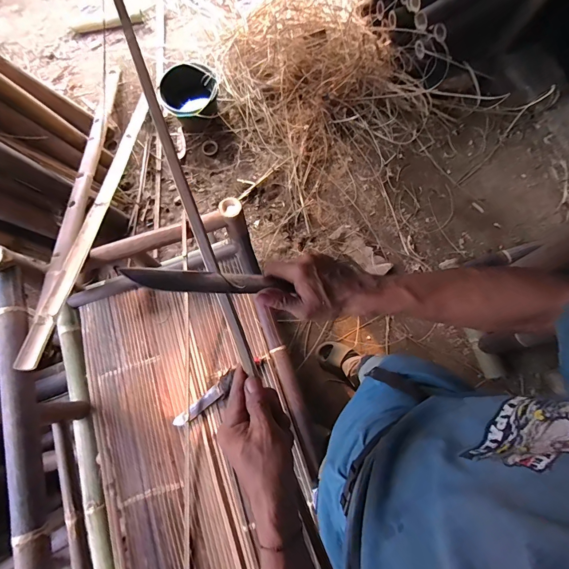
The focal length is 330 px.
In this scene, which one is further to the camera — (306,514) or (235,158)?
(235,158)

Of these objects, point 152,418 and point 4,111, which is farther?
point 4,111

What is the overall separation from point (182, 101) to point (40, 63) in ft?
2.945

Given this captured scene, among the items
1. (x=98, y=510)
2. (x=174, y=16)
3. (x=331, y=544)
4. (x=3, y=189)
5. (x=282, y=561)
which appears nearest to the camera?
(x=282, y=561)

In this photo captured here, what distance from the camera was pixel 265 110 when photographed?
5.106 feet

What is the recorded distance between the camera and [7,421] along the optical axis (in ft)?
2.554

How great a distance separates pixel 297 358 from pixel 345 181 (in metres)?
0.846

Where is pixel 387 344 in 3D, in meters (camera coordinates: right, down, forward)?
(0.421, 0.245, 1.359)

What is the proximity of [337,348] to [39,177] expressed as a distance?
1.253 m

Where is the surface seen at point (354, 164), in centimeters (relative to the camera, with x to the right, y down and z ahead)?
(33.4, -56.7, 158.1)

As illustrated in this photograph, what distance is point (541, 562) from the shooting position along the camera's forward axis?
0.185 m

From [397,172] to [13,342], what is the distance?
5.088 feet

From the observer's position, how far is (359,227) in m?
1.515

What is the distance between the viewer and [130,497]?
940 mm

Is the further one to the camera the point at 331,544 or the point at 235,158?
the point at 235,158

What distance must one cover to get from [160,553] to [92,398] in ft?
1.555

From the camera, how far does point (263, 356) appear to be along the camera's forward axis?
40.90 inches

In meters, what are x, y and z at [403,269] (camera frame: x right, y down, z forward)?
(0.521, -0.065, 1.457)

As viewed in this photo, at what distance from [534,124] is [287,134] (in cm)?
113.3

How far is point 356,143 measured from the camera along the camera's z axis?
1.603 metres

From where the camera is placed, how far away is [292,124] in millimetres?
1580

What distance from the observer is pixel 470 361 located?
4.309 ft

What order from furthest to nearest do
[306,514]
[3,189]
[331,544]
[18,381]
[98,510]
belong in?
[3,189], [98,510], [18,381], [331,544], [306,514]
